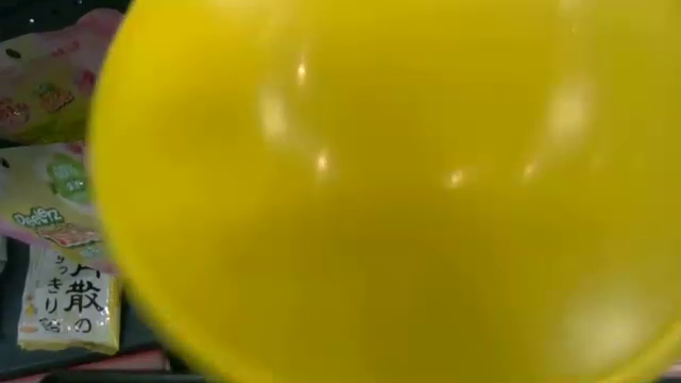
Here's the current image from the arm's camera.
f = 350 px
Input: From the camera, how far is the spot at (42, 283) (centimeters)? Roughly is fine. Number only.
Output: 39
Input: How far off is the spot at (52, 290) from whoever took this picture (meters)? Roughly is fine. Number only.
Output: 0.39
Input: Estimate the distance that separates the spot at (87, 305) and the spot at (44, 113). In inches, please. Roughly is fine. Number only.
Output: 8
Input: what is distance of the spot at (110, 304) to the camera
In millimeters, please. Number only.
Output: 378
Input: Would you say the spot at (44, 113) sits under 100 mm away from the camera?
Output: no
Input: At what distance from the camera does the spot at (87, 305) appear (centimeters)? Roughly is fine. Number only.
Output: 38
